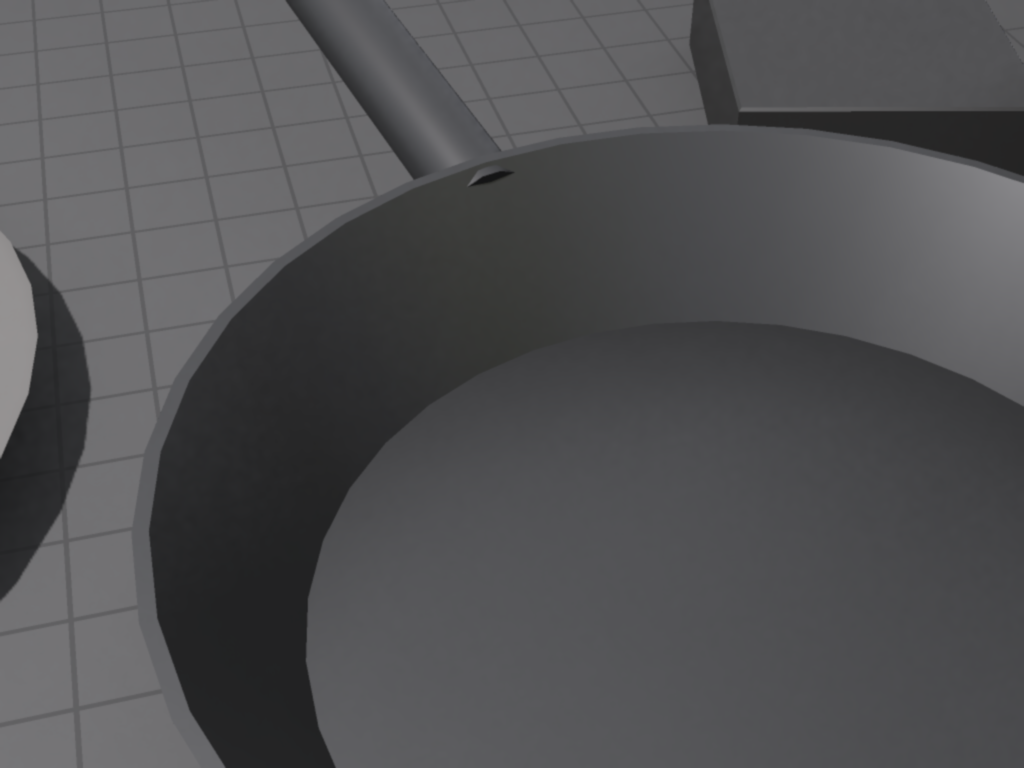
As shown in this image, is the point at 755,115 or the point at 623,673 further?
the point at 755,115

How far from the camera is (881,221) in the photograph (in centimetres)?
35.5

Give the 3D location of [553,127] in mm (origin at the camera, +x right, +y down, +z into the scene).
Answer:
(13, -79, 445)

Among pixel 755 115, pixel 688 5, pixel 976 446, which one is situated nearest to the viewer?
pixel 976 446

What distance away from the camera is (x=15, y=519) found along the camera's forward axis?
0.32m

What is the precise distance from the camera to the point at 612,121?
0.45 meters

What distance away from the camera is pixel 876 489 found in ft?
1.05

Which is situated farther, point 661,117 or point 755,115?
point 661,117

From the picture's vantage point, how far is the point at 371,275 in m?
0.33

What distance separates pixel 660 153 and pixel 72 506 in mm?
163

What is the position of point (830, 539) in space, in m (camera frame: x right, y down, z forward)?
(0.068, 0.033, 0.309)

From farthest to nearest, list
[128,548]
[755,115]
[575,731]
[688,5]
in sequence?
[688,5] > [755,115] > [128,548] > [575,731]

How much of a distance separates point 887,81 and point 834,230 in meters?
0.07

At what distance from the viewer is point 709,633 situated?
0.29m

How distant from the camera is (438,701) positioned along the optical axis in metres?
0.28

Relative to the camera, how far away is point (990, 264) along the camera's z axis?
0.34m

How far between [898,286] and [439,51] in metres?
0.19

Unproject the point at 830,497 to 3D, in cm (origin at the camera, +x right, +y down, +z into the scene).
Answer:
(7.0, 2.5, 31.8)

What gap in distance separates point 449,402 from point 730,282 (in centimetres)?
7.9

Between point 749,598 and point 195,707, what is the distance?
0.395ft

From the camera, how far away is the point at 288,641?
0.28 m

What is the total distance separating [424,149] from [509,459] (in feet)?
0.27
